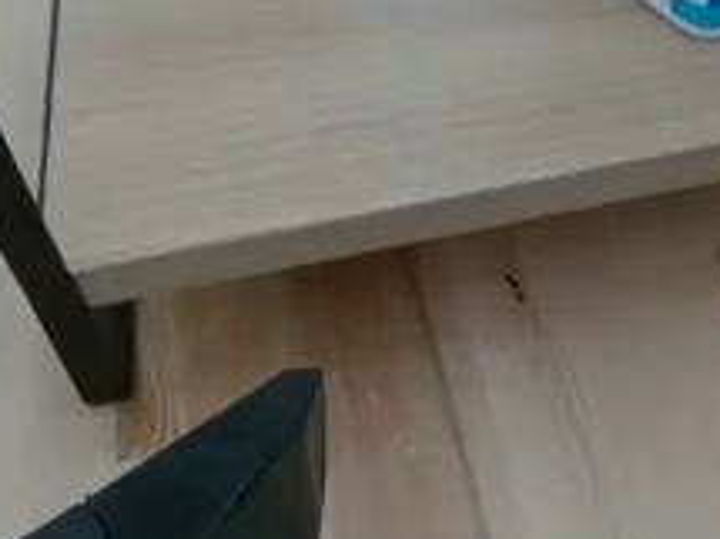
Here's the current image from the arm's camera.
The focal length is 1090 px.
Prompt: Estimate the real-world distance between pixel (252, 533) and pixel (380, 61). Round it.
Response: 21 cm

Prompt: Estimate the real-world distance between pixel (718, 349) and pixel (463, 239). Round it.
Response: 7 cm

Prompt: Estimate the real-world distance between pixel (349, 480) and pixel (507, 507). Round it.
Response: 4 cm

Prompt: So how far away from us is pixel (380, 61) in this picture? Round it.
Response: 28 cm

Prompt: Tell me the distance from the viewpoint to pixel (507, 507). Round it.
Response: 24 cm

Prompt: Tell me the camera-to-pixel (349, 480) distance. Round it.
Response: 25 cm

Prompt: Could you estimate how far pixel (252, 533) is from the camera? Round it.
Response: 8 cm

